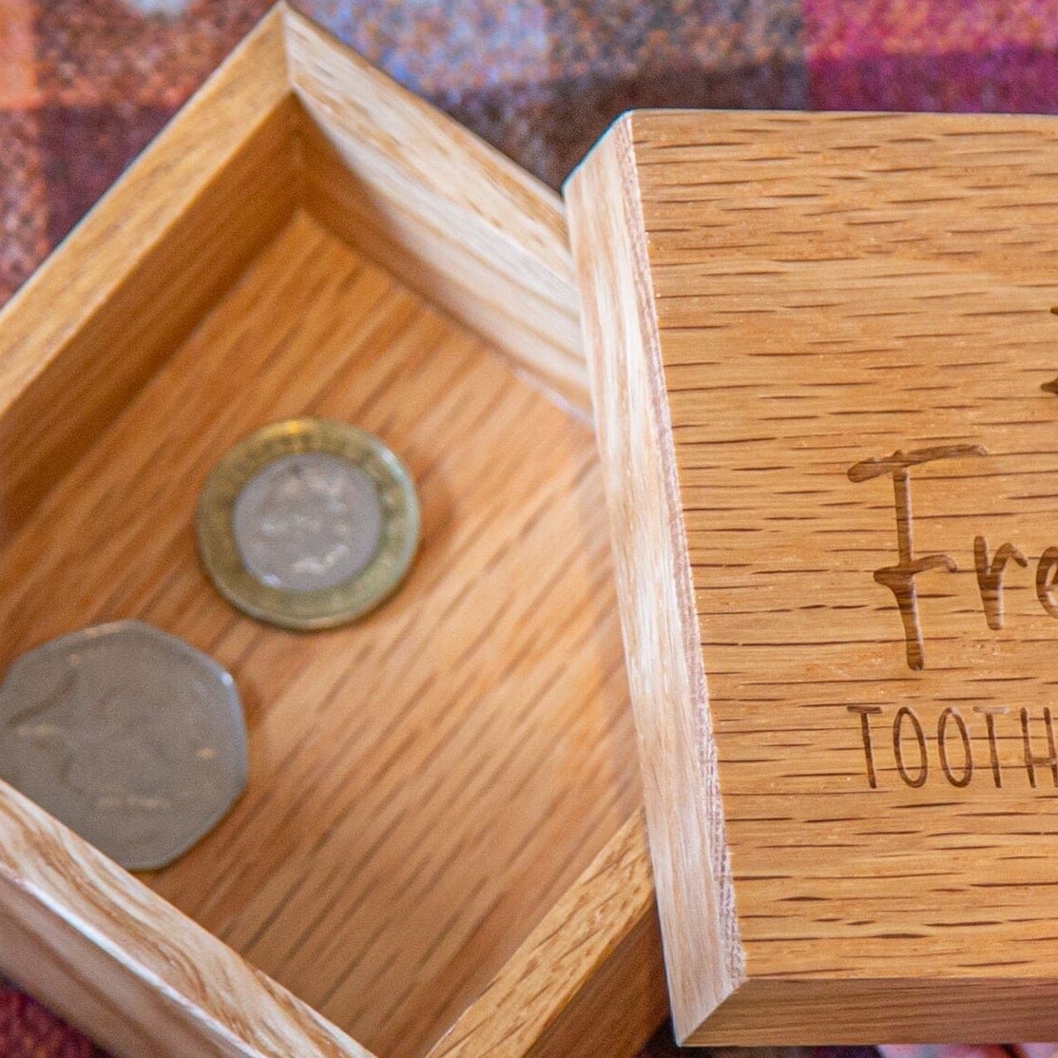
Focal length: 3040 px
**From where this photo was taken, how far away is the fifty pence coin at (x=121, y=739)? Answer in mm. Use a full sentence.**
Seen from the camera, the fifty pence coin at (x=121, y=739) lies at a depth of 310 millimeters.

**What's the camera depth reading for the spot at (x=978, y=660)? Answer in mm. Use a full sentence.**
Judging by eye, the spot at (x=978, y=660) is 283 millimeters from the camera.

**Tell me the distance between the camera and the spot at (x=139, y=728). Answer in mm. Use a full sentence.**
Judging by eye, the spot at (x=139, y=728) is 312 millimeters from the camera.

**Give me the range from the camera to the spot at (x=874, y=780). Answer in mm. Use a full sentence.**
The camera sees the spot at (x=874, y=780) at a depth of 278 millimeters.

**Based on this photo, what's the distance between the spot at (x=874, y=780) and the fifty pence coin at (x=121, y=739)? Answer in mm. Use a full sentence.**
The actual distance between the spot at (x=874, y=780) and the fifty pence coin at (x=121, y=739) is close to 83 millimeters.

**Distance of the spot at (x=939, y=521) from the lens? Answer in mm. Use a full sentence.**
The distance between the lens and the spot at (x=939, y=521) is 284 millimeters.

